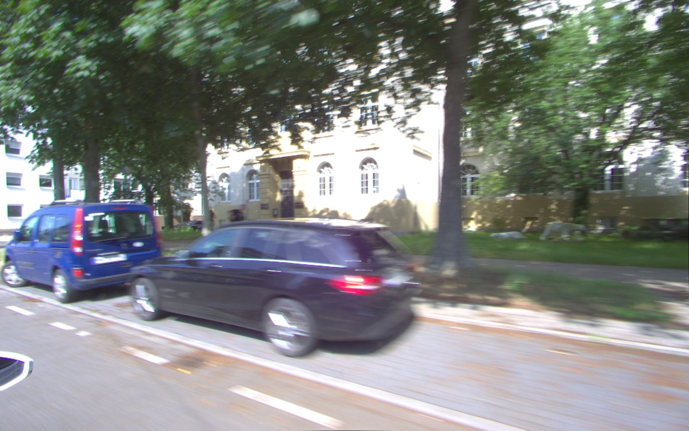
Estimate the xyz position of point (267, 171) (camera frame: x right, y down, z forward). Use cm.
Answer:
(-560, -349, 2557)

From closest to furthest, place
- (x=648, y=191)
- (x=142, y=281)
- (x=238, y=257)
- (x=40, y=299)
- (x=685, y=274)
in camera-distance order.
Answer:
1. (x=238, y=257)
2. (x=142, y=281)
3. (x=40, y=299)
4. (x=685, y=274)
5. (x=648, y=191)

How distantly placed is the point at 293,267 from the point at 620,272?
7793 millimetres

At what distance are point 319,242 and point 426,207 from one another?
67.6 ft

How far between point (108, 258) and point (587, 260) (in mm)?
10960

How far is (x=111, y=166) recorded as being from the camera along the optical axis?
73.0ft

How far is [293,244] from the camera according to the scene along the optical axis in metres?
4.01

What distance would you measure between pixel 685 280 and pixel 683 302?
2036mm

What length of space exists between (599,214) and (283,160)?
20461mm

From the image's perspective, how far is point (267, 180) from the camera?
2559 centimetres

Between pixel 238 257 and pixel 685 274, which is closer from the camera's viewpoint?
pixel 238 257

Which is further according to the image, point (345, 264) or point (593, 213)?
point (593, 213)

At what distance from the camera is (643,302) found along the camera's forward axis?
17.3ft

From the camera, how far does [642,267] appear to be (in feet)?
27.2

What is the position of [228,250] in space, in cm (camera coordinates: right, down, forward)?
(-148, 35, 448)

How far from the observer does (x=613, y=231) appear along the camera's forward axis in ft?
67.3

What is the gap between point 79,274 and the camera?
6265 mm

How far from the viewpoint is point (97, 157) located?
14.8 m

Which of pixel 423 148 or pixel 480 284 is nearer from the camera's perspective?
pixel 480 284

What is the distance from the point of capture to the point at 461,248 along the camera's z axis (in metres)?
6.94

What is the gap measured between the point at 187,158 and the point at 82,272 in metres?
12.6

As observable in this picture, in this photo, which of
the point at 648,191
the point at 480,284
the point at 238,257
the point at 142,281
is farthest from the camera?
the point at 648,191

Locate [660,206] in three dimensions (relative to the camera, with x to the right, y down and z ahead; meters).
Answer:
(17.37, -0.82, 19.37)
